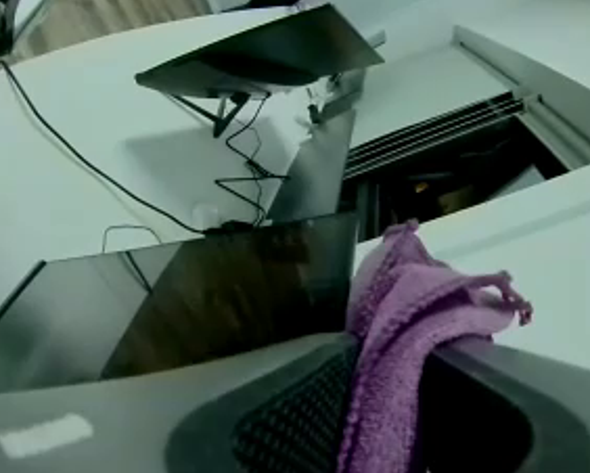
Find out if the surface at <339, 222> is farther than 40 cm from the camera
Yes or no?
no

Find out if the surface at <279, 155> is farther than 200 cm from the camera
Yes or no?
no

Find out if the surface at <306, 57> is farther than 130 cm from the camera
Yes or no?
no

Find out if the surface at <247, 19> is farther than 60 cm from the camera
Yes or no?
yes

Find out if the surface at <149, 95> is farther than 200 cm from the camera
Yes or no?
no

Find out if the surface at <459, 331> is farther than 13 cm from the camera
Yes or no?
no

